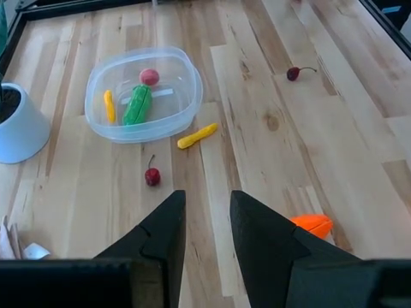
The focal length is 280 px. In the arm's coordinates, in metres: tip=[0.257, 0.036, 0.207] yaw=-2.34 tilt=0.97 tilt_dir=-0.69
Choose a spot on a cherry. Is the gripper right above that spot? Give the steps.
Cherry: at (152, 176)
Spot straight below the gripper: (223, 297)
Error right in the image ≈ -0.082 m
Error up in the image ≈ 0.143 m
Image right, in the arm's axes = (cos(yaw), sin(yaw)) = (cos(-2.34), sin(-2.34)) = (-0.696, -0.718)
Image up, in the arm's axes = (-sin(yaw), cos(yaw)) = (0.718, -0.696)
Move = error right × image right + error up × image up = -0.082 × (-0.696, -0.718) + 0.143 × (0.718, -0.696) = (0.160, -0.041) m
New position = tip + move = (0.257, 0.036) + (0.160, -0.041) = (0.417, -0.005) m
Length of the move = √(0.160² + (-0.041)²) = 0.165 m
Lined up (within 0.02 m)? 0.165 ≥ 0.02, so no
